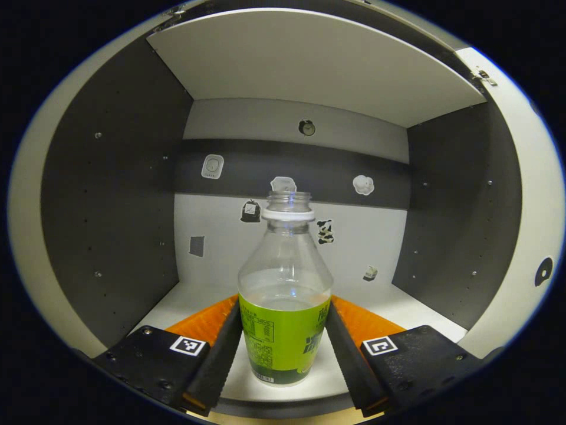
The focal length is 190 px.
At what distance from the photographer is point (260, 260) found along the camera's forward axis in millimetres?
107

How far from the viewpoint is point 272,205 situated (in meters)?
0.11

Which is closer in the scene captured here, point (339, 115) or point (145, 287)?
point (145, 287)

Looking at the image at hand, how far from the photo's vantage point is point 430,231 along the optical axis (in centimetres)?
27.6

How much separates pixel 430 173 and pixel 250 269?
37.8 cm

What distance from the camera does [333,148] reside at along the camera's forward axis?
1.061 feet

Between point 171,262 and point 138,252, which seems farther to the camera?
point 171,262

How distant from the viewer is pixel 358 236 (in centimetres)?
34.3

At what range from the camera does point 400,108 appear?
0.26m

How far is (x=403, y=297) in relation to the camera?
294 mm

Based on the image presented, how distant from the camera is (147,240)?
21.8 cm

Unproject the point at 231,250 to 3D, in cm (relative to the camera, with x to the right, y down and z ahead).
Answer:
(-9.0, 7.5, 31.4)

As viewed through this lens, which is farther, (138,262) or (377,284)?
(377,284)

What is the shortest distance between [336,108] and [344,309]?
38.9 centimetres

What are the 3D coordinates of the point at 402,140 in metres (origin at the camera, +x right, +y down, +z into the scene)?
(0.275, -0.191, 0.342)

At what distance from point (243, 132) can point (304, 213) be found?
264 millimetres

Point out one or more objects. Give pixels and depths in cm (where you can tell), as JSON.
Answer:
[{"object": "clear uncapped bottle", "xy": [285, 296]}, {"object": "back wall", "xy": [362, 236], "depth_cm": 34.4}]

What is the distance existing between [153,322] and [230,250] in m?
0.20
